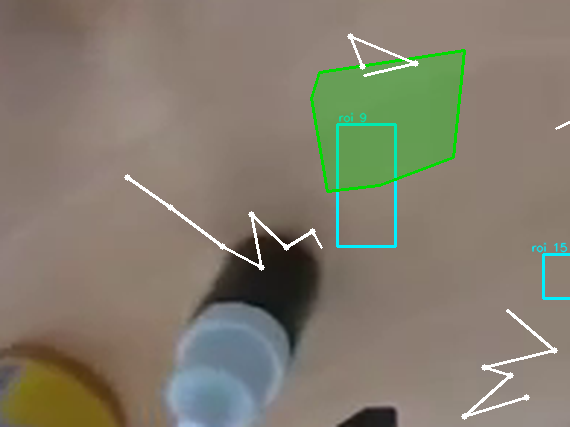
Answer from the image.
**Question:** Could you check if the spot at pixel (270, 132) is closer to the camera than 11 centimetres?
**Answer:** no

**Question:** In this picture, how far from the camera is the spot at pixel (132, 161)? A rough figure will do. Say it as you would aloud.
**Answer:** eighteen centimetres

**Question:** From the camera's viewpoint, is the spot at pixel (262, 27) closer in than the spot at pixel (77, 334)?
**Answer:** yes

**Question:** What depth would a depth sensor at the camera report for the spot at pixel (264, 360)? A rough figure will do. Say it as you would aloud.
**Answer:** sixteen centimetres

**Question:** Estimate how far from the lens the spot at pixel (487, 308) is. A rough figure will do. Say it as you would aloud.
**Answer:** eighteen centimetres

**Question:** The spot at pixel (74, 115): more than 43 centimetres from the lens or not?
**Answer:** no

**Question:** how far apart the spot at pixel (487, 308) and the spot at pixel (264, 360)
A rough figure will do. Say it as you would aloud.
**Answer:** five centimetres

